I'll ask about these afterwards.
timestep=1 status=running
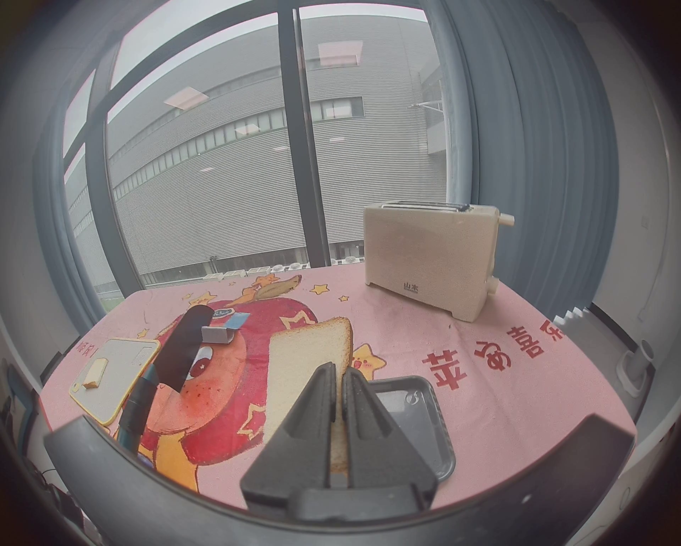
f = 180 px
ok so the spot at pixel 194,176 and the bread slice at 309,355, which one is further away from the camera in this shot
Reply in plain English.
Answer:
In terms of distance to the camera, between the spot at pixel 194,176 and the bread slice at 309,355 the larger belongs to the spot at pixel 194,176.
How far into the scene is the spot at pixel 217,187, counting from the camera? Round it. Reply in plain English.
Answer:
The picture puts the spot at pixel 217,187 at a depth of 28 in.
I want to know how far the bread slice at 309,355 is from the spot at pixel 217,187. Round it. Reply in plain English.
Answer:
The spot at pixel 217,187 lies at a distance from the bread slice at 309,355 of about 37 in.
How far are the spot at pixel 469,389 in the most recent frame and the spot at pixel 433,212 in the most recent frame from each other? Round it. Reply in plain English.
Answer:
The segment joining the spot at pixel 469,389 in the most recent frame and the spot at pixel 433,212 in the most recent frame has a length of 9 in.
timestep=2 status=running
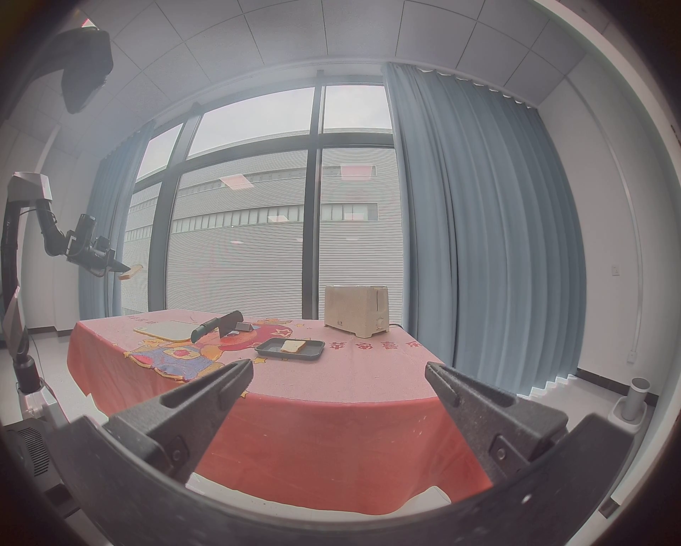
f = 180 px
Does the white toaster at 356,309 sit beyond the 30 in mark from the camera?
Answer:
No
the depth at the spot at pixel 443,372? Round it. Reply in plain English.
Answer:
The camera is separated from the spot at pixel 443,372 by 3 in.
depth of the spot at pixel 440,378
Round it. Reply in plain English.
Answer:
The spot at pixel 440,378 is at a depth of 3 in.
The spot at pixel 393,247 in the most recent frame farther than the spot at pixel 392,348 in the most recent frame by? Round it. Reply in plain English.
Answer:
Depth-wise, the spot at pixel 393,247 in the most recent frame exceeds the spot at pixel 392,348 in the most recent frame by 27 in.
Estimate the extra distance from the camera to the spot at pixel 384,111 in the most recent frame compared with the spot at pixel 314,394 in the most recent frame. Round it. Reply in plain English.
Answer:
The depth of the spot at pixel 384,111 in the most recent frame minus the depth of the spot at pixel 314,394 in the most recent frame comes out to 37 in.
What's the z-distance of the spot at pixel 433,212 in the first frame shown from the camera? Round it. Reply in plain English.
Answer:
The range from the camera to the spot at pixel 433,212 in the first frame shown is 9 in.
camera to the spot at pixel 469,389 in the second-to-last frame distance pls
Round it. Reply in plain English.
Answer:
The spot at pixel 469,389 in the second-to-last frame appears at a camera distance of 6 in.
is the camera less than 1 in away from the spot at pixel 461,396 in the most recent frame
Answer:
No
